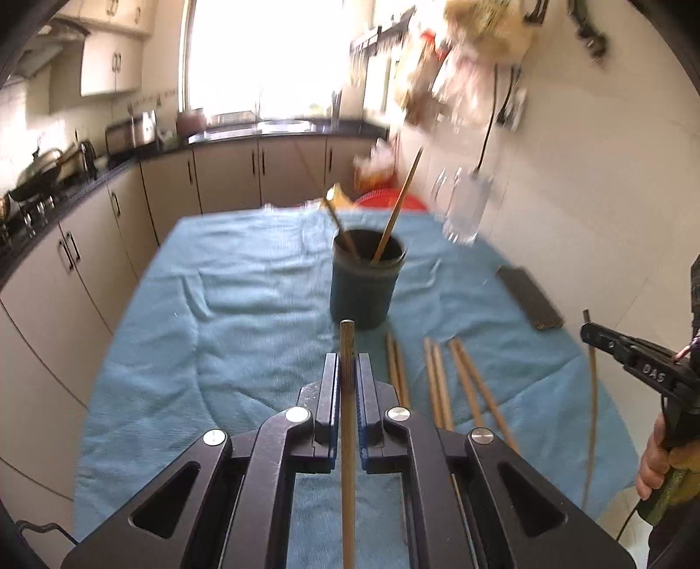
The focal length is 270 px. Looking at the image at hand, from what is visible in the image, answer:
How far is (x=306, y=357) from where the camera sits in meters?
0.29

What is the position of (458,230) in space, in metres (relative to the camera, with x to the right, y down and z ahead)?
(0.242, -0.135, 0.544)

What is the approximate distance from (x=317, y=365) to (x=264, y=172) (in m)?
1.34

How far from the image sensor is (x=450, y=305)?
1.260 feet

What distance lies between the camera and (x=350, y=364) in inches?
4.95

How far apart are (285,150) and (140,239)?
3.187 ft

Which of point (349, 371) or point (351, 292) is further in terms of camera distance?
point (351, 292)

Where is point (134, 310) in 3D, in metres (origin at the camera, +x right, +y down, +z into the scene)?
(-0.313, 0.028, 0.303)

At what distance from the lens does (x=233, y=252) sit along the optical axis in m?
0.43

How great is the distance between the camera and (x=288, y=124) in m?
1.42

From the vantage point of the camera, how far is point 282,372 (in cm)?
27.3

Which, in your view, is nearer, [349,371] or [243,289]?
[349,371]

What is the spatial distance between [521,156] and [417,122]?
1.929ft

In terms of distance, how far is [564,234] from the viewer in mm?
444

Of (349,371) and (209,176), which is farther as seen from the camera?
(209,176)

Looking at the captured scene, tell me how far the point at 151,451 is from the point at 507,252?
825 millimetres

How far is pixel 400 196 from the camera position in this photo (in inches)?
11.97

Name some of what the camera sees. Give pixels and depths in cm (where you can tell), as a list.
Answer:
- blue towel cloth (245, 298): 35.2 cm
- dark round plastic utensil holder (365, 280): 28.0 cm
- long thin wooden chopstick (348, 420)
